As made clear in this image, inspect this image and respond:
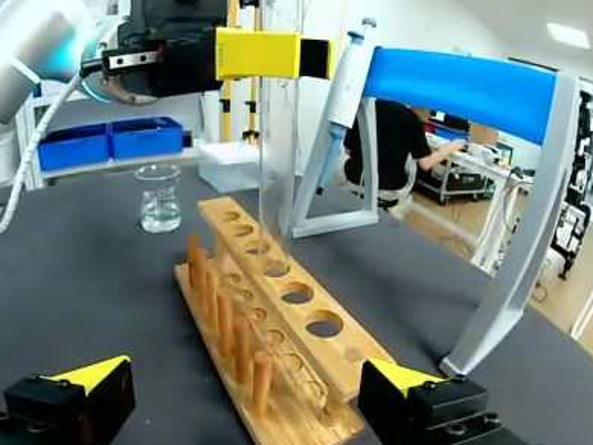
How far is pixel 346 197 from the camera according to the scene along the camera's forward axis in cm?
62.4

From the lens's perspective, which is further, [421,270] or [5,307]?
[421,270]

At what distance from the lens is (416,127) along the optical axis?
1.65 metres

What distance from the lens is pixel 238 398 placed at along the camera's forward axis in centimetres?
19.5

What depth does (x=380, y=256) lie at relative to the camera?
1.400 feet

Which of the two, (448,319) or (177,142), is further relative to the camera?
(177,142)

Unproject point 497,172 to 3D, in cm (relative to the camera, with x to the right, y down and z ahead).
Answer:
(107.9, -27.9, 145.8)

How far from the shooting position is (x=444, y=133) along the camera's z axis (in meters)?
1.89

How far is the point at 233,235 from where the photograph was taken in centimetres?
26.1

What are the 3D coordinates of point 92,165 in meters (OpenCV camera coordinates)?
(-1.102, -0.340, 1.490)

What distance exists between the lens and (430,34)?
3.17 metres

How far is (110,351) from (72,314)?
2.79 inches

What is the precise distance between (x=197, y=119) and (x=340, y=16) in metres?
1.66

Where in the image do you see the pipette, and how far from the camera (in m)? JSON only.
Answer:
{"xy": [343, 84], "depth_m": 0.347}

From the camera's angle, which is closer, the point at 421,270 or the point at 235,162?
the point at 421,270

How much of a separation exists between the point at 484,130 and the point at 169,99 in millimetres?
2811

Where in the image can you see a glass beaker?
(160, 195)

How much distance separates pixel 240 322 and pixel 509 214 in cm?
181.9

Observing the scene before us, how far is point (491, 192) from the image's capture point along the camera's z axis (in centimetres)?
364.1
